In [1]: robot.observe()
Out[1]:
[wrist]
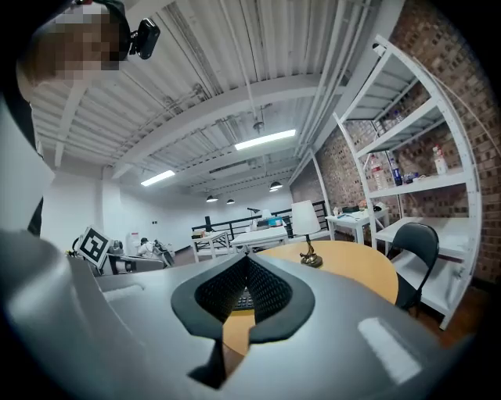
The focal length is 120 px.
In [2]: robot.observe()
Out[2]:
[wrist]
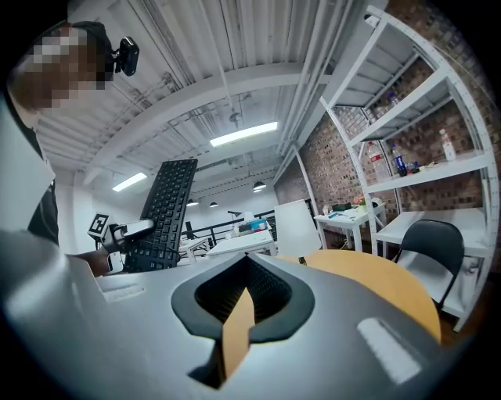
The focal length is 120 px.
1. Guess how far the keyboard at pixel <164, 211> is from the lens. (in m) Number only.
0.26
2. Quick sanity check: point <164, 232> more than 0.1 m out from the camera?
Yes
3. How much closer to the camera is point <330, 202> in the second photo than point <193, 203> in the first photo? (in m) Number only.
3.47
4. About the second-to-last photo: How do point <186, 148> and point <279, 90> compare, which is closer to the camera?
point <279, 90>
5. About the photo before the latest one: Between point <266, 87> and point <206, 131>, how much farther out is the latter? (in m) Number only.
0.98
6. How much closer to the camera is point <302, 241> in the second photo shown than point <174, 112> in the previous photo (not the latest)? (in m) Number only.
1.27
